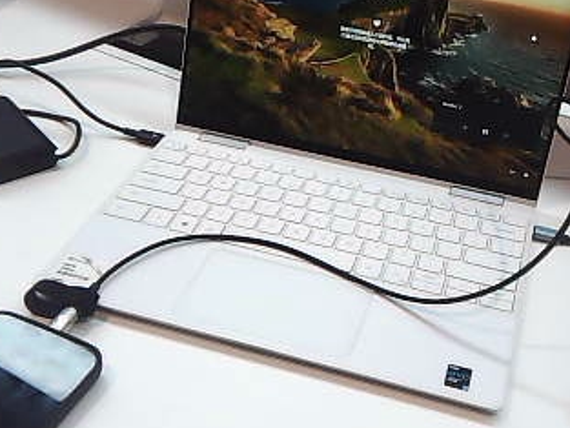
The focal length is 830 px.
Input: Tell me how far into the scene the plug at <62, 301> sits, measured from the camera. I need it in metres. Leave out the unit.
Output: 0.506
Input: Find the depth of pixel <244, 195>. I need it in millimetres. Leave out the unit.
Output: 610
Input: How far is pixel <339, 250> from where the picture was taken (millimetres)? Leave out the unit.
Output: 562
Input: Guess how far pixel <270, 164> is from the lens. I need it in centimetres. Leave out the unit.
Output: 64.2
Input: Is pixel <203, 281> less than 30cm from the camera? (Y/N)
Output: N
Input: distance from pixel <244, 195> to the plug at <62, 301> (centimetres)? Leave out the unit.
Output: 16.1
